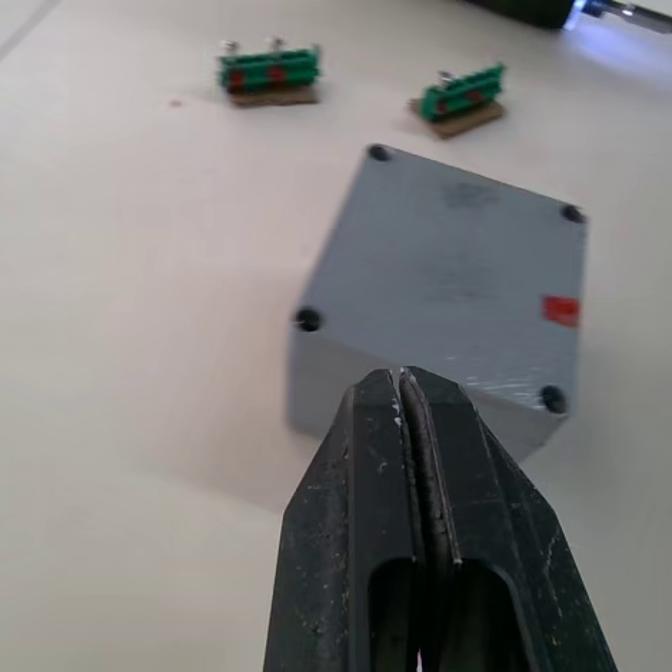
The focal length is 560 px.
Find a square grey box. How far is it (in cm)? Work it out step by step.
Position in the image: (448, 272)
Edge pixels: (308, 286), (576, 317)
Size in pixels = sqrt((576 - 308)**2 + (317 - 286)**2) = 270 px
True size ~ 6.5 cm
Depth = focal length * true size / size in pixels = 560 * 6.5 / 270 = 13.5 cm
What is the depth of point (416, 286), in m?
0.134
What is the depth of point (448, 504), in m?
0.062
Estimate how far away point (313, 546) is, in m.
0.060
